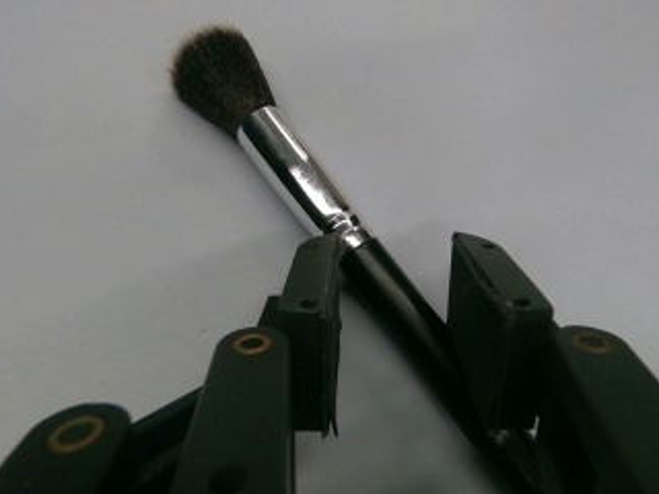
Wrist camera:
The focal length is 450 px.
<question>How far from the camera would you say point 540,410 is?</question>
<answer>approx. 7.1 centimetres</answer>
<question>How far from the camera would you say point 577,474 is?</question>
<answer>approx. 6.0 centimetres</answer>
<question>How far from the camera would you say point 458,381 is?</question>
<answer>approx. 8.6 centimetres</answer>
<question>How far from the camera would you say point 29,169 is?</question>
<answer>approx. 12.4 centimetres</answer>
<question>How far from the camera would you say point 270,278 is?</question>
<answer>approx. 11.3 centimetres</answer>
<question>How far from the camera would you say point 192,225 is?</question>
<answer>approx. 11.8 centimetres</answer>
